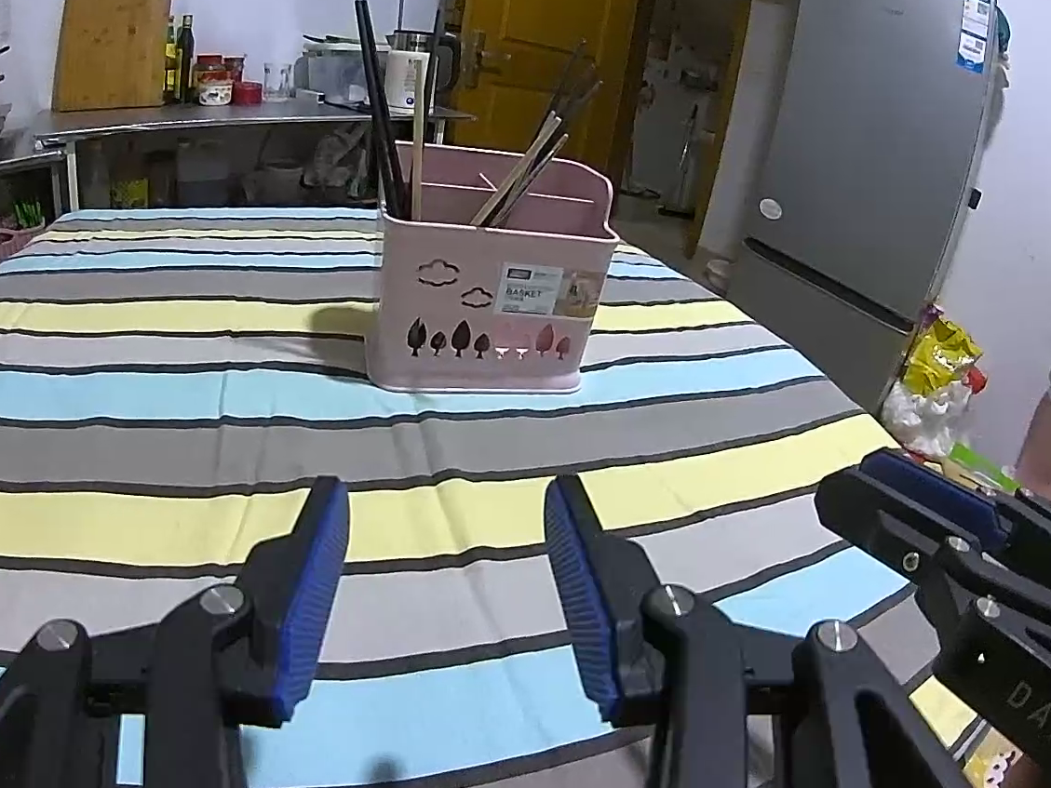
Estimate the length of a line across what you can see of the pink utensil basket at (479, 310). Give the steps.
True span ≈ 13.7 cm
Edges: (381, 264), (601, 286)
Apparent span = √((601 - 381)² + (286 - 264)²) = 221 px
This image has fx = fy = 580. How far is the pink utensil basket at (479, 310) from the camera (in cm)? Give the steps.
Depth = focal length · true span / apparent span = 580 · 13.7 / 221 = 36.0 cm
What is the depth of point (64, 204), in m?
1.032
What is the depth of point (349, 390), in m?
0.348
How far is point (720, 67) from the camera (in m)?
3.416
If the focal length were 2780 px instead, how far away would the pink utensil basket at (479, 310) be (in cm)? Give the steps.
Depth = focal length · true span / apparent span = 2780 · 13.7 / 221 = 172.3 cm
